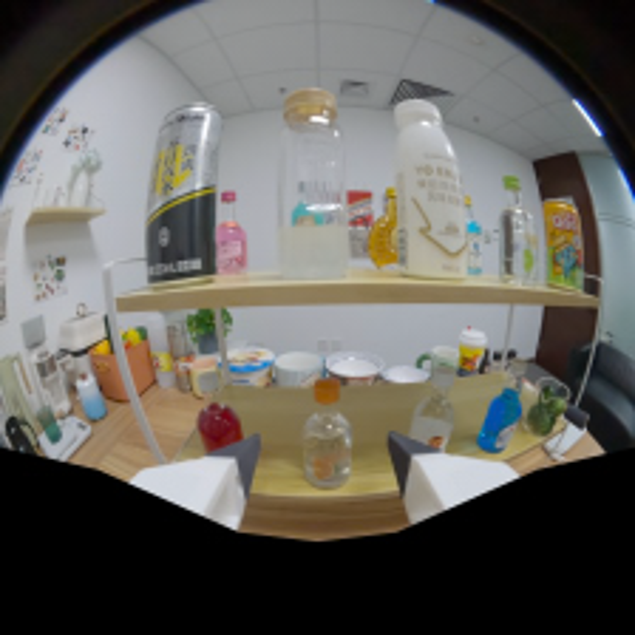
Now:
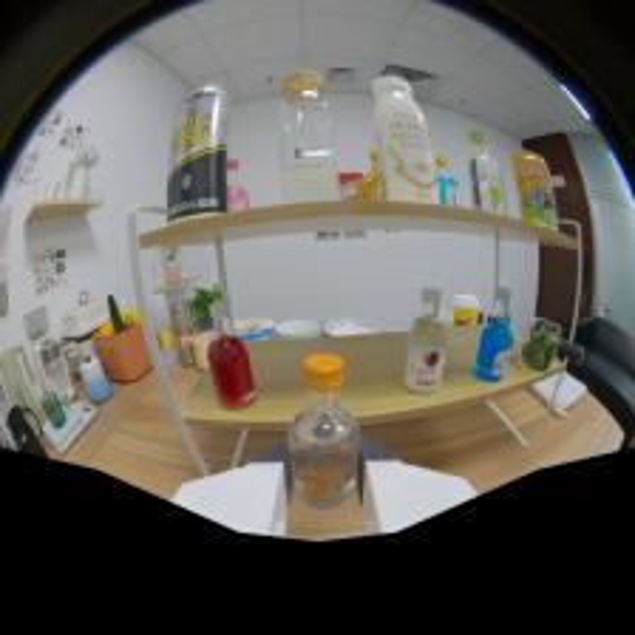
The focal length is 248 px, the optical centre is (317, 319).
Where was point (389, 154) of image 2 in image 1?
[413, 208]
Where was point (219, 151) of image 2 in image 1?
[205, 195]
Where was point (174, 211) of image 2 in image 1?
[151, 272]
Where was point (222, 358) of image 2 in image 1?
[213, 429]
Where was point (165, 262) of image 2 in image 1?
hidden
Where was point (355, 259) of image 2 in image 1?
hidden
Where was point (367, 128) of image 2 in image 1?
[379, 147]
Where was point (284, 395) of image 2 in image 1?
[278, 462]
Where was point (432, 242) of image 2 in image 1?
hidden
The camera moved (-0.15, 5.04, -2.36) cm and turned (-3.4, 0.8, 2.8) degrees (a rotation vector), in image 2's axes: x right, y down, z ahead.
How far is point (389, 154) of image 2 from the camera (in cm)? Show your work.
In image 1: (413, 208)
Lens distortion: too large to triangulate
Estimated depth ≈ 16.3 cm
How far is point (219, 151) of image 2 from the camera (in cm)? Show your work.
In image 1: (205, 195)
Lens distortion: too large to triangulate
Estimated depth ≈ 15.7 cm
